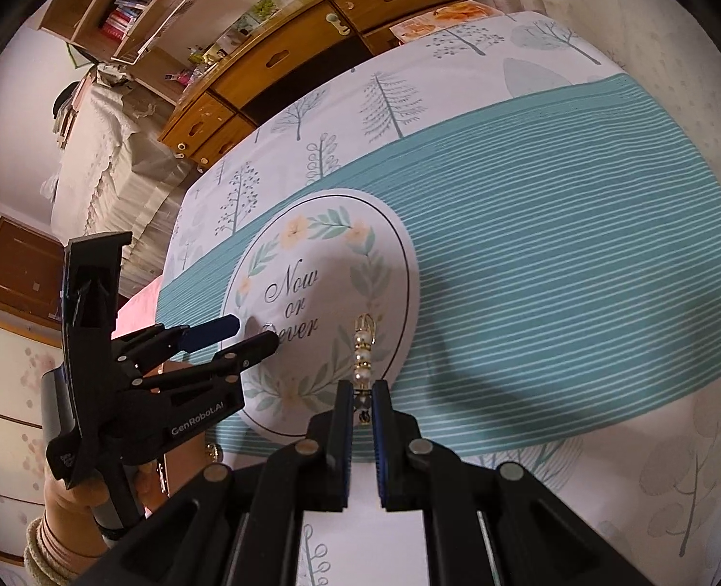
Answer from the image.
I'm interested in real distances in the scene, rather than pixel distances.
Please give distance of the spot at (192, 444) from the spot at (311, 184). 27.2 centimeters
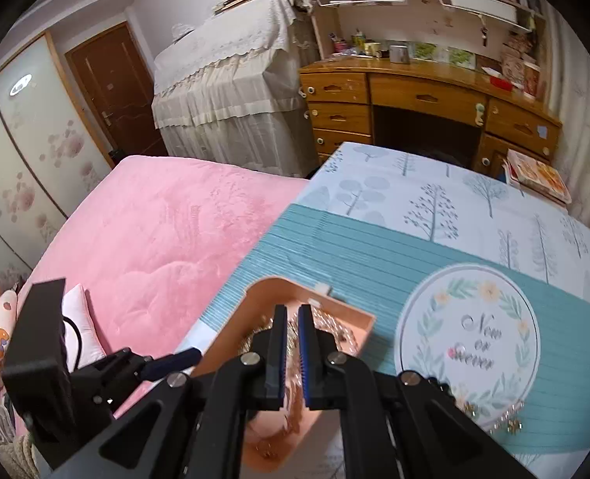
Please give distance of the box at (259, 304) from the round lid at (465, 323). 23.8 centimeters
